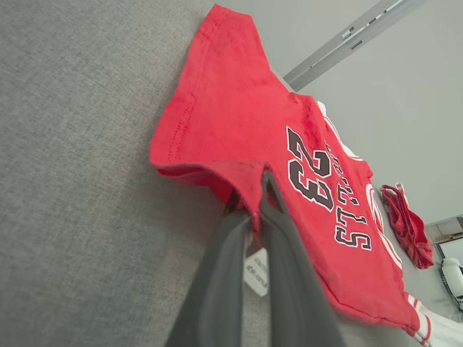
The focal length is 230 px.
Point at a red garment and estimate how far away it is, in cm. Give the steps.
Position in the image: (405, 220)
Edges: (391, 186), (426, 268)
Span in the image = √((426 − 391)² + (268 − 186)²) = 89 px
Real span ≈ 19.1 cm
Distance = focal length × real span ÷ span in the image = 230 × 19.1 ÷ 89 = 49.4 cm
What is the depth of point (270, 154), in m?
0.232
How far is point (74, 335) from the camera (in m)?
0.090
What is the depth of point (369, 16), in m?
0.607
